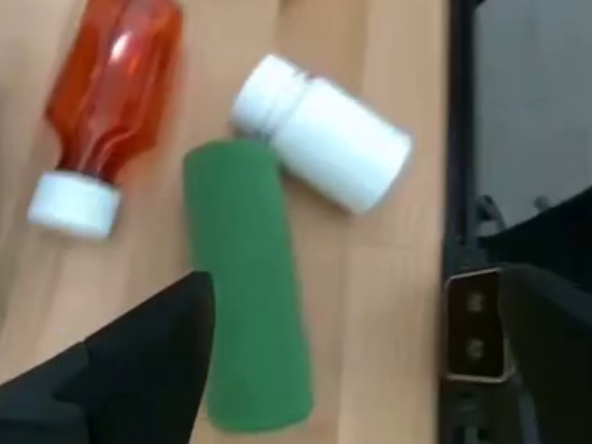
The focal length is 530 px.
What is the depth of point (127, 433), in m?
0.07
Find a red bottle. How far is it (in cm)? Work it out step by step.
Position in the image: (114, 83)
Opposite edges: (51, 92), (158, 125)
Size in pixels = sqrt((158 - 51)^2 + (125 - 92)^2) = 112 px
Physical size ≈ 3.9 cm
Distance = focal length * physical size / size in pixels = 530 * 3.9 / 112 = 18.5 cm
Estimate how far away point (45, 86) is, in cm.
21.3
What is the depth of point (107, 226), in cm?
19.1
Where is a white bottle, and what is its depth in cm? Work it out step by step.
Position in the image: (337, 145)
Opposite edges: (247, 82), (391, 183)
Size in pixels = sqrt((391 - 247)^2 + (183 - 82)^2) = 176 px
Physical size ≈ 6.6 cm
Distance = focal length * physical size / size in pixels = 530 * 6.6 / 176 = 19.9 cm
